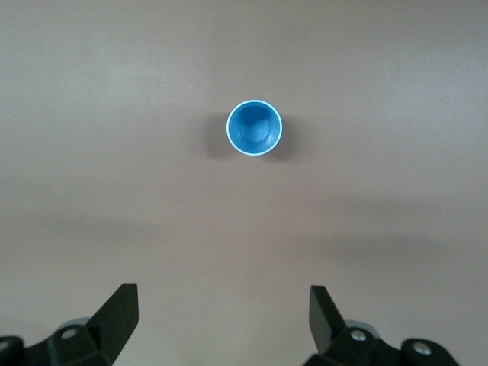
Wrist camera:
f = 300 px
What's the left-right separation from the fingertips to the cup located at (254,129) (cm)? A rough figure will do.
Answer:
I'd say 3 cm right.
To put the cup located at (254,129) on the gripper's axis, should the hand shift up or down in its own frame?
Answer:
It's up.
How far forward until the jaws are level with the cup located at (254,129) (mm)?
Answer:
Roughly 367 mm ahead of the tips.
